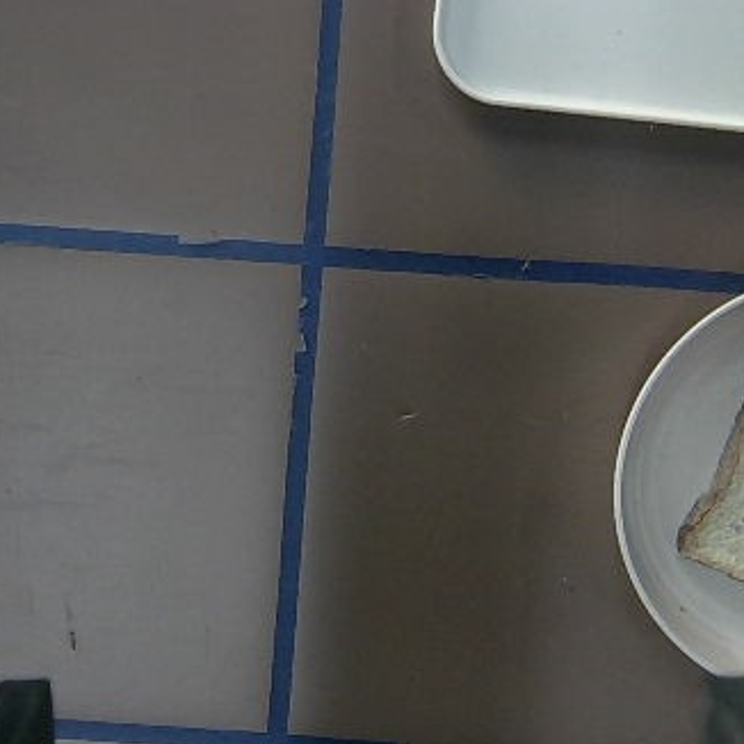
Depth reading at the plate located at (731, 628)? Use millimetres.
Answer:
I'd estimate 504 mm.
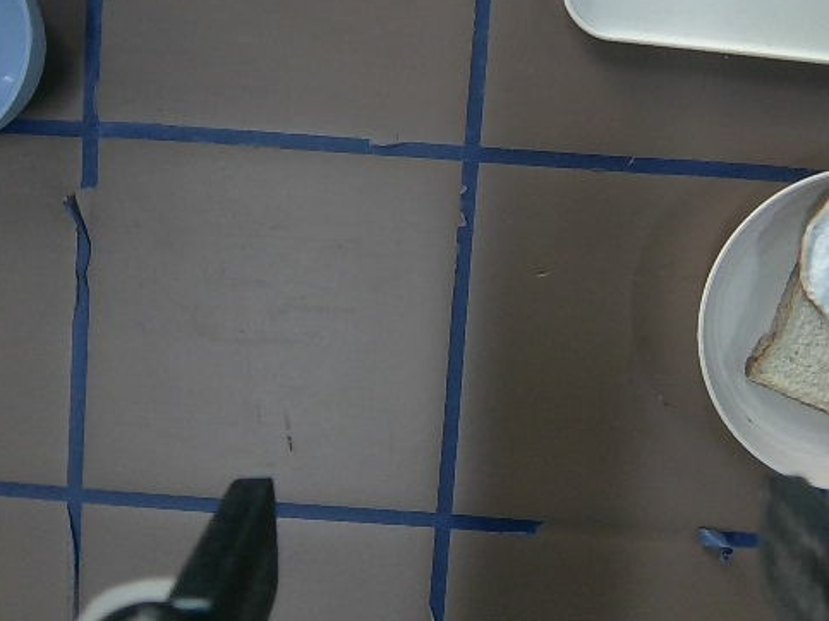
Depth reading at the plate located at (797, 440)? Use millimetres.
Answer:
I'd estimate 500 mm.
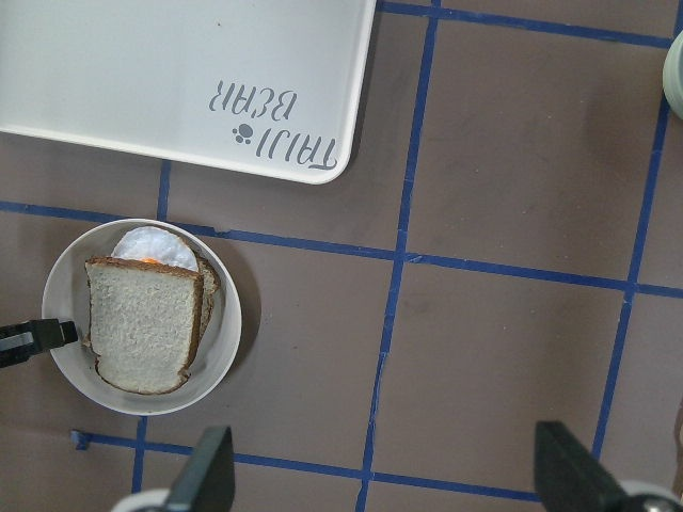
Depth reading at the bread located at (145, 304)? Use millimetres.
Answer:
I'd estimate 468 mm.
